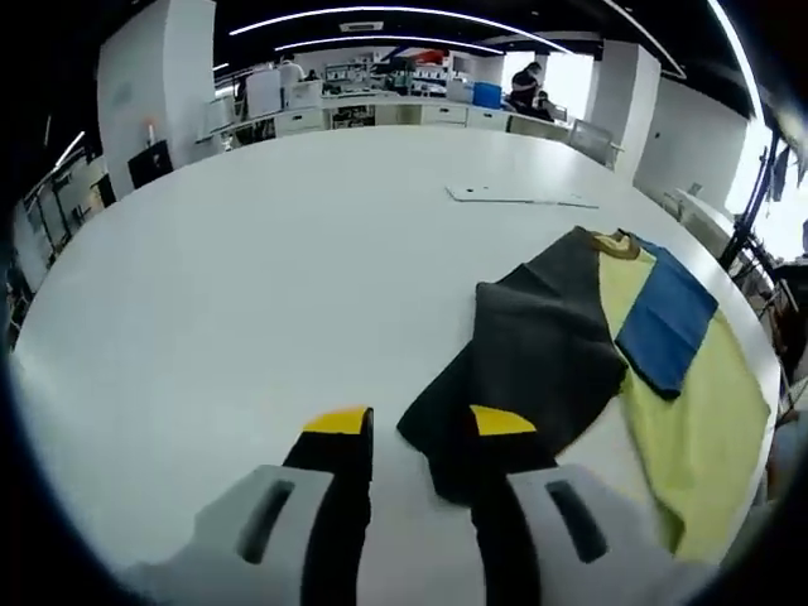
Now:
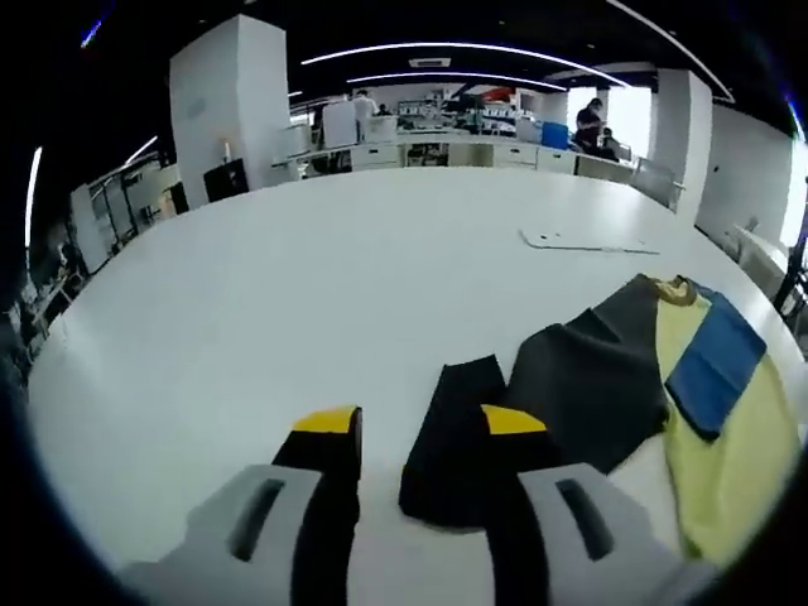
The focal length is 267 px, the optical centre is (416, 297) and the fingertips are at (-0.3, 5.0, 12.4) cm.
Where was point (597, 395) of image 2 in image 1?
[543, 359]
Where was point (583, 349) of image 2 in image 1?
[522, 307]
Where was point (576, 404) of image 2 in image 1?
[526, 368]
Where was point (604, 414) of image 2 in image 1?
[554, 379]
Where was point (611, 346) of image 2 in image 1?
[552, 303]
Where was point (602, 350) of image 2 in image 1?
[543, 307]
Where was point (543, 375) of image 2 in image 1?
[485, 339]
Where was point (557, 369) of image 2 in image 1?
[493, 332]
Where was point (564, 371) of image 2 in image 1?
[505, 332]
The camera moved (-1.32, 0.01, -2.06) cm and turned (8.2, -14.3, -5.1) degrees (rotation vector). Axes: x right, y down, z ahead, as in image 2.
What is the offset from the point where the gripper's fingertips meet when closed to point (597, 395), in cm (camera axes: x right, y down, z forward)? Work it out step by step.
Match in image 1: (543, 359)
Lens distortion: too large to triangulate
Depth by eye ≈ 15.1 cm
Right of the camera ≈ 13.2 cm
Down from the camera ≈ 7.2 cm
From the fingertips = (right, down, depth) - fingertips = (13.2, 7.2, 15.1) - (-0.3, 5.0, 12.4) = (13.5, 2.2, 2.7) cm
Between the fingers? no
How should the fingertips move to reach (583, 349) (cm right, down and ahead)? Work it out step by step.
Match in image 1: (522, 307)
Lens distortion: too large to triangulate
Depth by eye ≈ 18.6 cm
Right of the camera ≈ 13.8 cm
Down from the camera ≈ 4.3 cm
From the fingertips = (right, down, depth) - fingertips = (13.8, 4.3, 18.6) - (-0.3, 5.0, 12.4) = (14.1, -0.7, 6.2) cm
Between the fingers? no
